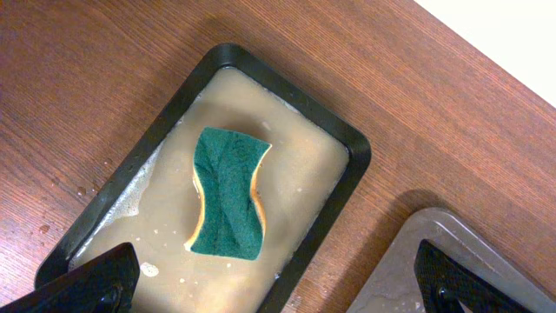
How far does the sponge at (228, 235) sit to either side of the jaws, in centimeters?
Left by 4.5cm.
How far does the small black tray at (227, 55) sit to either side of the jaws, in centimeters?
Left by 5.1cm.
Along the line the hand is pointing, how far ahead of the fingertips does the sponge lie, in centimeters?
Approximately 12.7cm.
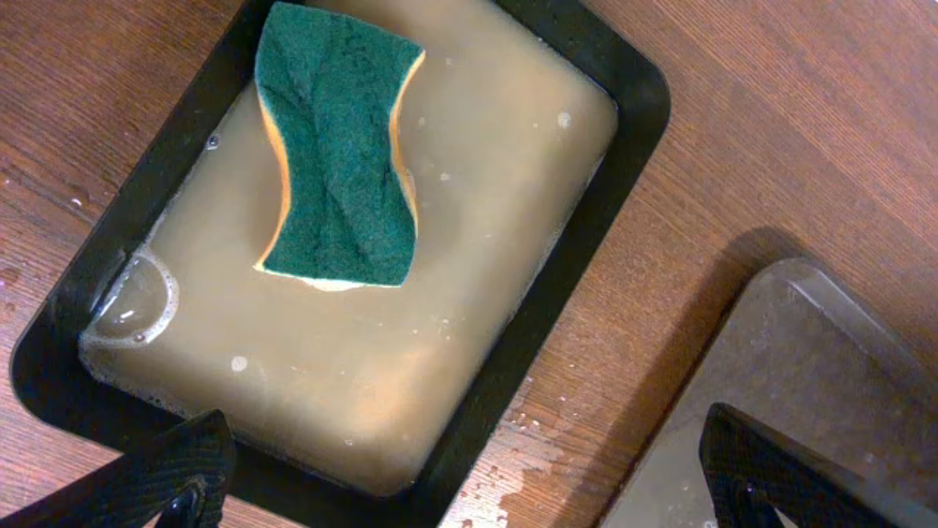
How far does the small black tray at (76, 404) sit to either side of the jaws, in centimeters?
Left by 15.9cm.
How far does the sponge sit to either side of the jaws, in centimeters?
Left by 5.5cm.
Along the line the hand is pointing, how far ahead of the fingertips does the sponge lie, in centimeters?
Approximately 14.4cm.
